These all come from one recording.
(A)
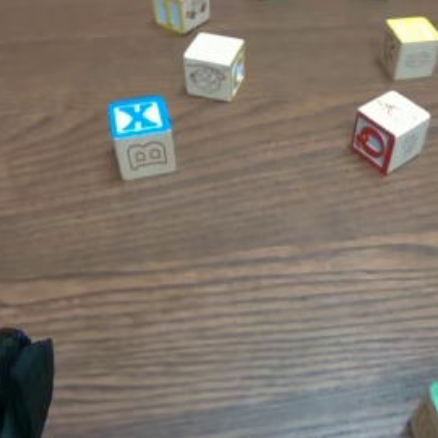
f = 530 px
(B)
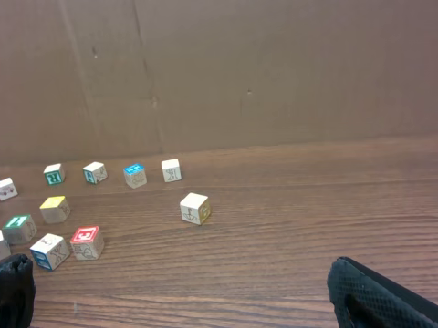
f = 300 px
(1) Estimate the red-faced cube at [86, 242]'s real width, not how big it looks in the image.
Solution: roughly 4.0 centimetres
